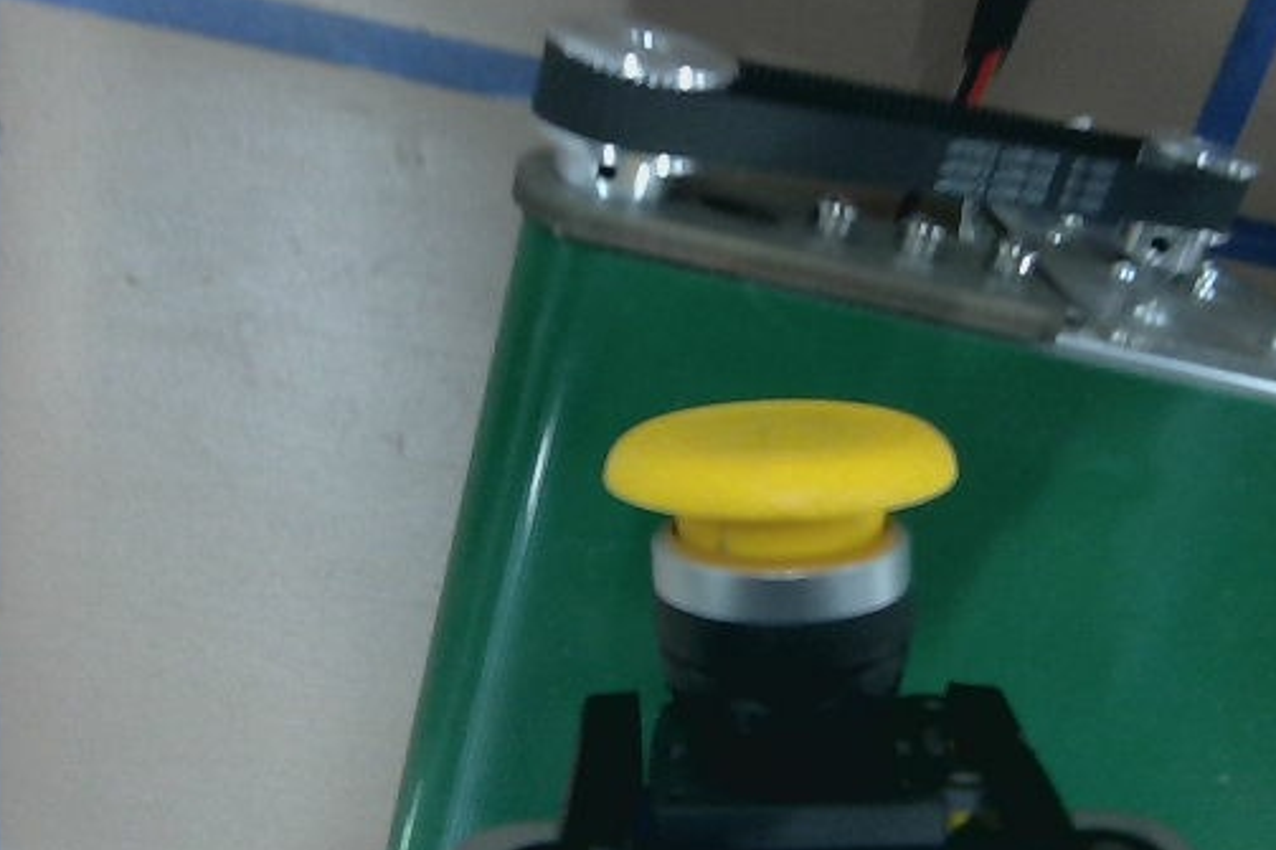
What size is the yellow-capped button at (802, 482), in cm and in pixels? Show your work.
Real size ≈ 4.3 cm
Edges: (605, 482), (955, 482)
Apparent size = 955 - 605 = 350 px
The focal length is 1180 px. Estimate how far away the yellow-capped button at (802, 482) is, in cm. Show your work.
Distance = focal length * real size / apparent size = 1180 * 4.3 / 350 = 14.5 cm
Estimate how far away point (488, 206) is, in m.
0.236
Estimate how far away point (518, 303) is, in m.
0.172
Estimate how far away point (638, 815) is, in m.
0.123
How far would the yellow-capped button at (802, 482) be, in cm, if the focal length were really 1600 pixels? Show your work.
Distance = focal length * real size / apparent size = 1600 * 4.3 / 350 = 19.7 cm
